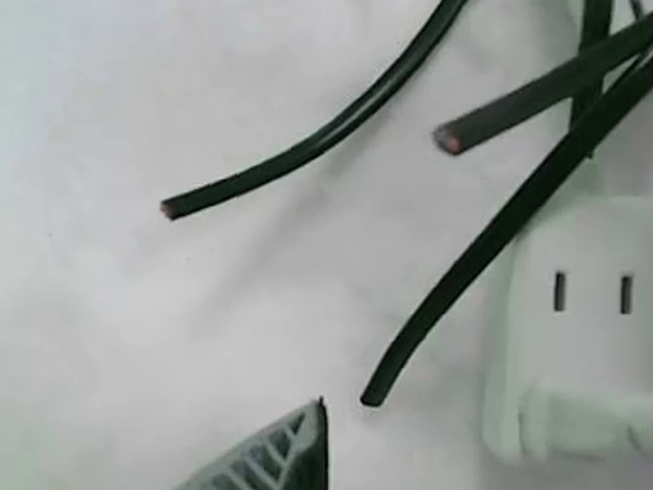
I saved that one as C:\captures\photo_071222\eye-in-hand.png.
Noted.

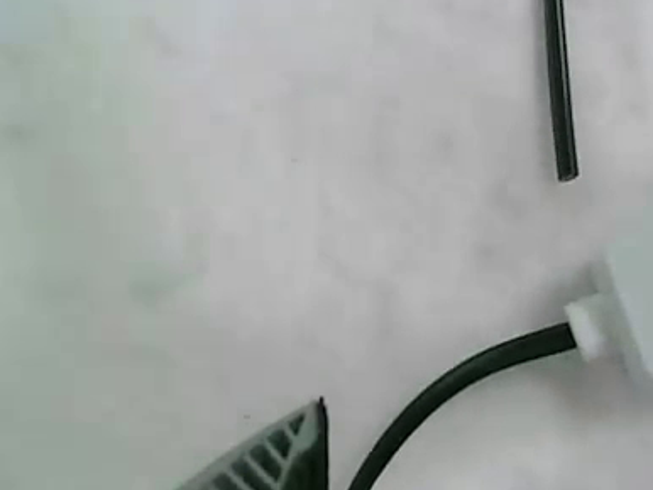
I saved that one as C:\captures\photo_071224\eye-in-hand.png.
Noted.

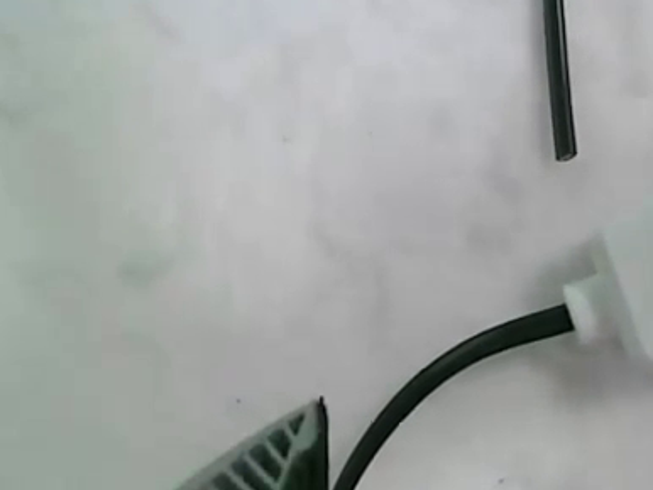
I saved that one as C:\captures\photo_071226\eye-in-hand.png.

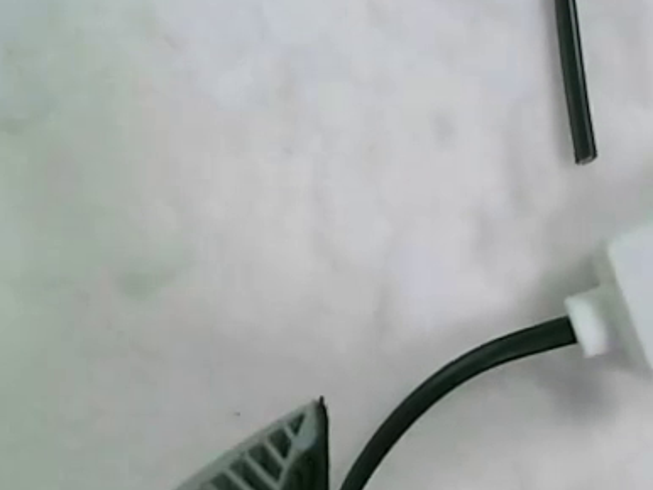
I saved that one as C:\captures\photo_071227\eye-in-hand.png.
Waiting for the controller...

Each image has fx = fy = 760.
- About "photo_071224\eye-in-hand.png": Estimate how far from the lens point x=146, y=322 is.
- 171 mm
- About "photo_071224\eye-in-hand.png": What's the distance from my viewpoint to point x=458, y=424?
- 150 mm
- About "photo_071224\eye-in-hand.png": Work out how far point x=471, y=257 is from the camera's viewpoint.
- 153 mm
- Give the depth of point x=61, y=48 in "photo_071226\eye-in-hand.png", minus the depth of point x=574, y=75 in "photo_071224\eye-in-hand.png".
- 27 mm
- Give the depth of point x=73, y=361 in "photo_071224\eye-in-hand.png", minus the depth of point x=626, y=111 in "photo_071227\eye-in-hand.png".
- 32 mm
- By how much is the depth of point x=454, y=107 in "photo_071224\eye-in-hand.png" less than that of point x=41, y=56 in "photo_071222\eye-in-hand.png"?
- 46 mm
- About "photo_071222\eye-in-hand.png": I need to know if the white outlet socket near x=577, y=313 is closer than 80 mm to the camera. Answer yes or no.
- No
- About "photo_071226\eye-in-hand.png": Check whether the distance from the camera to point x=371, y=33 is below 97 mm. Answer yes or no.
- No
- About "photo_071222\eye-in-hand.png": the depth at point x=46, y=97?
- 200 mm
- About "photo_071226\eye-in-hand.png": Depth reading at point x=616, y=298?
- 129 mm
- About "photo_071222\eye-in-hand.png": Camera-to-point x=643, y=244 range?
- 142 mm
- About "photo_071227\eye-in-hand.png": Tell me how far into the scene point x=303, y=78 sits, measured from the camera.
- 162 mm
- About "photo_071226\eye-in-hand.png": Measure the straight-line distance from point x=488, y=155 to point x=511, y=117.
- 9 mm
